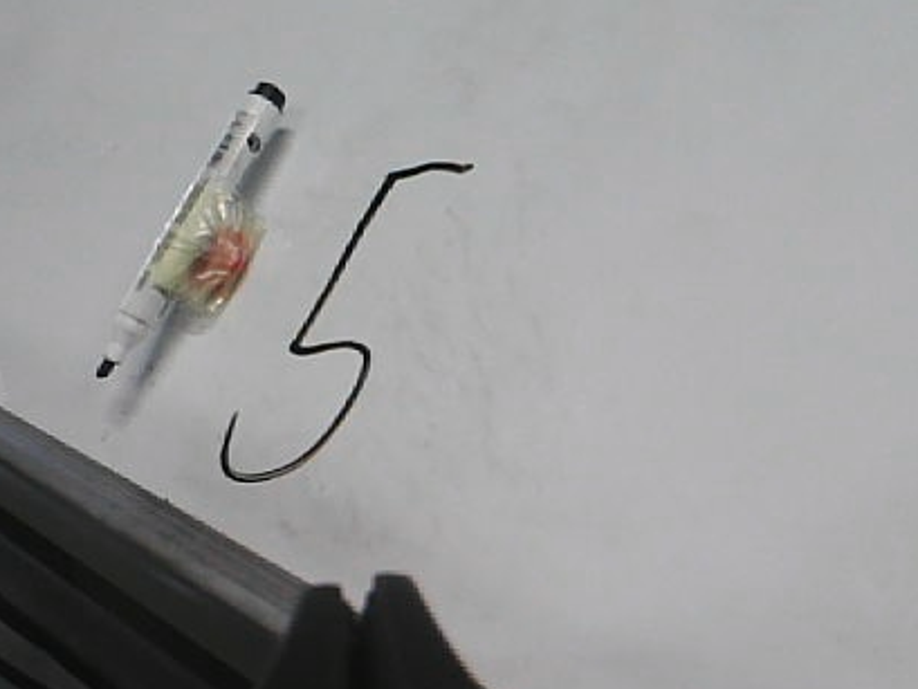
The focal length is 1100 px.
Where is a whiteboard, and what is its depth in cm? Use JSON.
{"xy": [703, 436], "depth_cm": 29.3}
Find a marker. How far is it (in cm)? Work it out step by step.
Location: (200, 256)
Opposite edges: (168, 220), (245, 267)
Apparent size = sqrt((245 - 168)**2 + (267 - 220)**2) = 90 px
Physical size ~ 3.4 cm
Depth = focal length * physical size / apparent size = 1100 * 3.4 / 90 = 41.6 cm
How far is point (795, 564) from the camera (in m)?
0.27
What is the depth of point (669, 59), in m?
0.35
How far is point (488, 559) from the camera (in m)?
0.32
